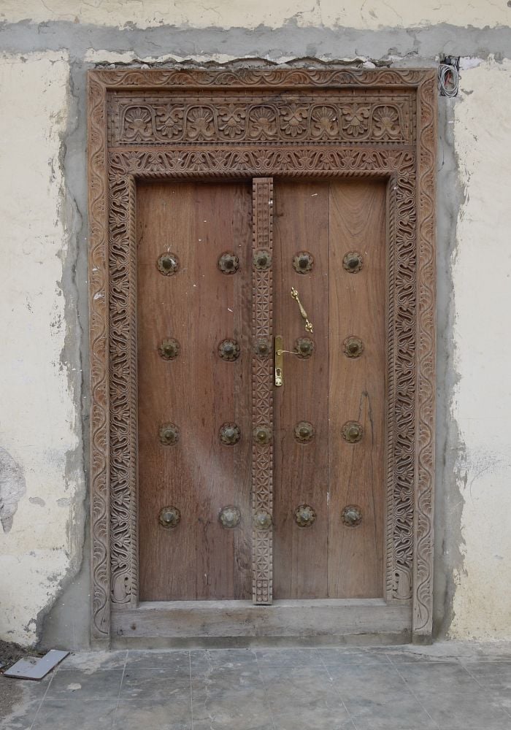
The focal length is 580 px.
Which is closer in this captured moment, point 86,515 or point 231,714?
point 231,714

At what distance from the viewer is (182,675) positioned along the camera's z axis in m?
2.28

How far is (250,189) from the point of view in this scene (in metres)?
2.59

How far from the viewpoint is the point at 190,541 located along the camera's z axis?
2623mm

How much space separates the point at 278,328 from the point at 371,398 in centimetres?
52

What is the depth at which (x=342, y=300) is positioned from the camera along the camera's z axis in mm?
2623

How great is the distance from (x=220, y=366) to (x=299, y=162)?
3.12ft

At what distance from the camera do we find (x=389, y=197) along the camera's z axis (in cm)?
257

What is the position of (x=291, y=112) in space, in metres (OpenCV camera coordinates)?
(0.15, -1.08, 2.50)

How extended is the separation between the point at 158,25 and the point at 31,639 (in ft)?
8.63

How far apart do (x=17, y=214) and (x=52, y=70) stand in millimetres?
616

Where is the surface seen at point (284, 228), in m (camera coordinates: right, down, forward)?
(0.13, -0.61, 2.61)

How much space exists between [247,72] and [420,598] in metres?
2.34

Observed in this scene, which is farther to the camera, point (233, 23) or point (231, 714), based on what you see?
point (233, 23)

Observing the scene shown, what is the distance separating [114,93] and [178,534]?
6.33 ft

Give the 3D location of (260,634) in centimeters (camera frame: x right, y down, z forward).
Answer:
(2, 117, 253)

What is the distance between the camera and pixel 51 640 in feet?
8.10

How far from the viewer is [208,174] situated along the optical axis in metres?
2.51

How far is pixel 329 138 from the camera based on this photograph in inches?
98.7

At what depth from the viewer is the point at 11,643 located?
2.45 m
